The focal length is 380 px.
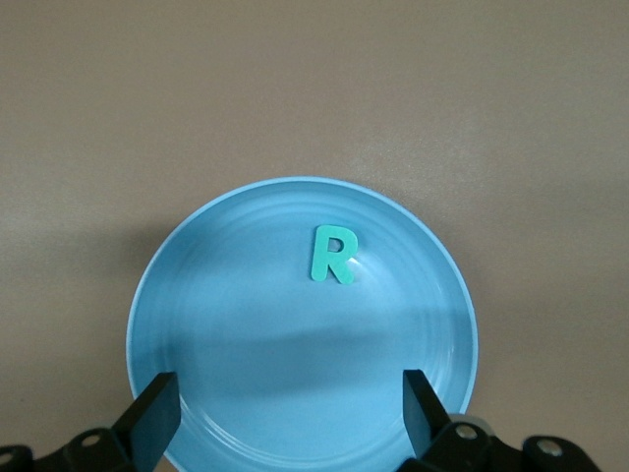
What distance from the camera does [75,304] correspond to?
9.20 inches

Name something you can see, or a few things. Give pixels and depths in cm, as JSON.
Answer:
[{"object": "blue plate", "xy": [198, 315], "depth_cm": 22.9}]

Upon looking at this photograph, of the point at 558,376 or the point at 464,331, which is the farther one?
the point at 558,376

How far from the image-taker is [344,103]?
0.23 metres

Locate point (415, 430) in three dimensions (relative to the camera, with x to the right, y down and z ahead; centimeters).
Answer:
(3.4, 6.6, 13.0)

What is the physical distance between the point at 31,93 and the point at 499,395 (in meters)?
0.34

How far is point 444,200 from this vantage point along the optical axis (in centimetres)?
23.3

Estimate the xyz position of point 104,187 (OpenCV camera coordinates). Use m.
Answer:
(-0.129, -0.031, 0.230)

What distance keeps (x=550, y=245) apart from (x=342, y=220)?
132 millimetres

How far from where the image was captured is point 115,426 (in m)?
0.11

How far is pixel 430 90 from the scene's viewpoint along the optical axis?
22.9 centimetres

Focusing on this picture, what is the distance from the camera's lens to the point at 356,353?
9.18 inches

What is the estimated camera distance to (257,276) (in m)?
0.23

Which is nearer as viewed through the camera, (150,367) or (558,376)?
(150,367)

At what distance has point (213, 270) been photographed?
227 millimetres

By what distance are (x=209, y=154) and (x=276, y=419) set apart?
0.548 ft

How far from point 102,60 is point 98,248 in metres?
0.11
